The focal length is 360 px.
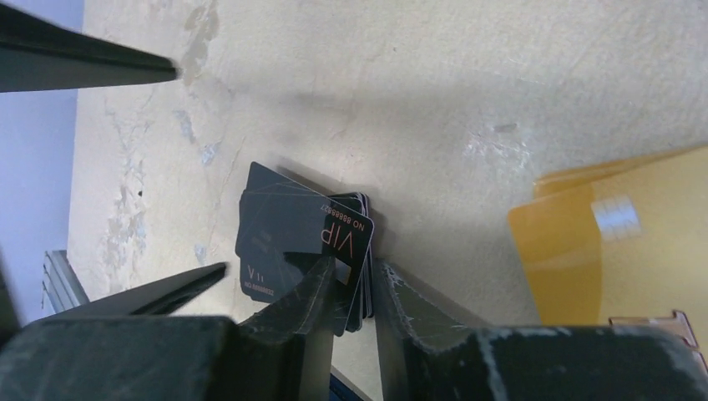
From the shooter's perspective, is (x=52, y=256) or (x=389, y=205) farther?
(x=52, y=256)

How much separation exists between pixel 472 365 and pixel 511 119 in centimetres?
10.4

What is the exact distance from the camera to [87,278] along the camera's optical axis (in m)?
0.435

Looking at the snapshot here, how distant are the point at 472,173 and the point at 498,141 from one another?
1.4 cm

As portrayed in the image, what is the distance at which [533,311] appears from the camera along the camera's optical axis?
116 millimetres

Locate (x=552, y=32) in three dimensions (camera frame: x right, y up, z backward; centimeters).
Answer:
(5.9, 5.3, -11.0)

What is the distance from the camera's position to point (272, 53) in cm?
19.6

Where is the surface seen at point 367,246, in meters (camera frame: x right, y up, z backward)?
(0.003, -0.016, -0.145)

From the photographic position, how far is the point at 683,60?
9.1cm

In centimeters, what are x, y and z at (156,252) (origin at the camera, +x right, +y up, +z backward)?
(-17.1, -4.0, -30.2)

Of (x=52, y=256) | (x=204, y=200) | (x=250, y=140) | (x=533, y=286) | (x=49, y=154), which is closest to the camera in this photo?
(x=533, y=286)

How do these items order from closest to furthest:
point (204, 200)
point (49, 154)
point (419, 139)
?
1. point (419, 139)
2. point (204, 200)
3. point (49, 154)

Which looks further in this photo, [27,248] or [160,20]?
[27,248]

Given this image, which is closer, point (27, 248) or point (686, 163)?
point (686, 163)

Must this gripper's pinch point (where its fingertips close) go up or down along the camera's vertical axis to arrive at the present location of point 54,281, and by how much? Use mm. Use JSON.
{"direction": "down", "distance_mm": 85}

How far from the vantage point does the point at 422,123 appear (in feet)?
0.457

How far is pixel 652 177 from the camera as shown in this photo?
87 mm

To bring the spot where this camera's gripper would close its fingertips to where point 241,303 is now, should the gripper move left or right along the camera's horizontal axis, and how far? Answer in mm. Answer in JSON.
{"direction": "left", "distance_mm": 71}

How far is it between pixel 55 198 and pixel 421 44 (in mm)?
597

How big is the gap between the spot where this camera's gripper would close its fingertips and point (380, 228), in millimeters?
20

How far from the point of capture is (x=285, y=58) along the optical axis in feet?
0.620

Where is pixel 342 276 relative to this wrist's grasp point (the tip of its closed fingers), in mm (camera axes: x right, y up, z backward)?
(-6, -3, -1)

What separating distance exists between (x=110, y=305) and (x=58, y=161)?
1.635ft

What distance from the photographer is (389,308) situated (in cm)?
9.1

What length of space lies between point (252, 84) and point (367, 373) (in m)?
0.165

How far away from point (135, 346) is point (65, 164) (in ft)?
2.051

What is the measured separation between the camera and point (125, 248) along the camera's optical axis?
0.349 metres
